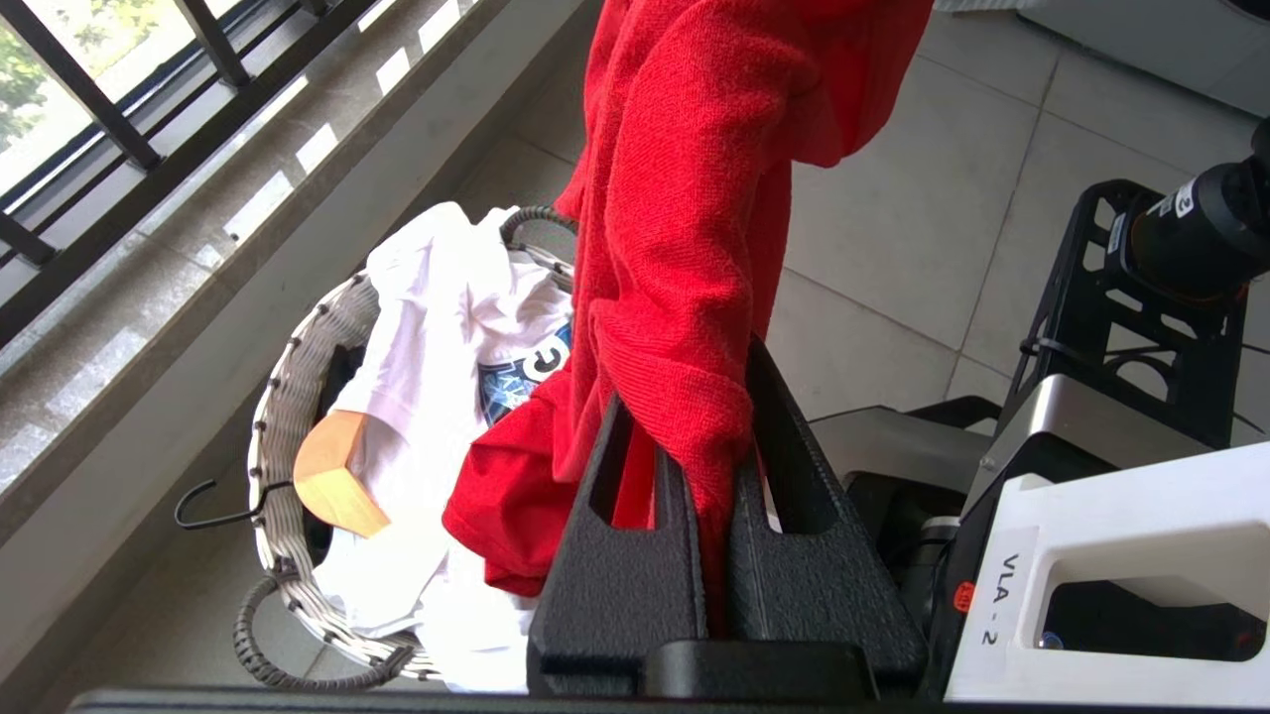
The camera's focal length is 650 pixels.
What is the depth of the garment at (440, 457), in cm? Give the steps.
True span ≈ 36.2 cm
Edges: (417, 635), (471, 225)
Span in the image = √((471 − 417)² + (635 − 225)²) = 414 px
Depth = focal length × true span ÷ span in the image = 650 × 36.2 ÷ 414 = 56.8 cm
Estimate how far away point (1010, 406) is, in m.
0.52
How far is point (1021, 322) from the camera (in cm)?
107.8
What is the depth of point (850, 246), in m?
1.10
